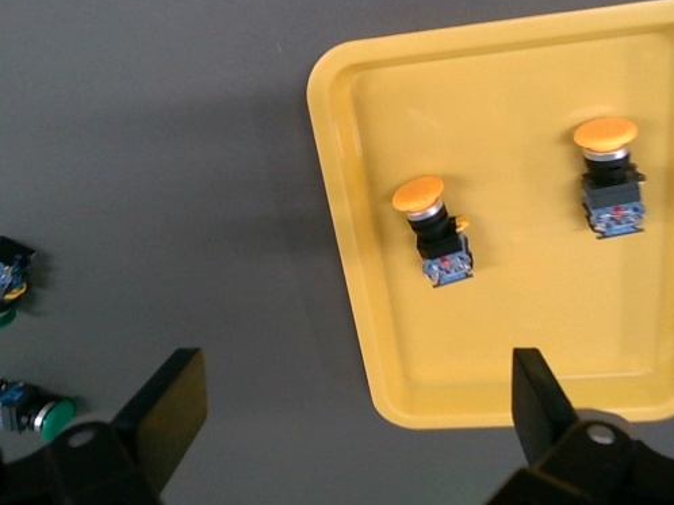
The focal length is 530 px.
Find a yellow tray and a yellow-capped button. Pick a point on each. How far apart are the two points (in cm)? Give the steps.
Yellow tray: at (477, 106), depth ≈ 37.0 cm
Yellow-capped button: at (605, 133), depth ≈ 34.7 cm
Gap across the image ≈ 8.4 cm
Depth gap = 37.0 - 34.7 = 2.3 cm
Total distance = sqrt(gap across the image^2 + depth gap^2) = sqrt(8.4^2 + 2.3^2) = 8.7 cm
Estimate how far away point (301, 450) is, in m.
0.529
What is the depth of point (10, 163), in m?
0.431
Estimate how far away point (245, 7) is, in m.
0.362
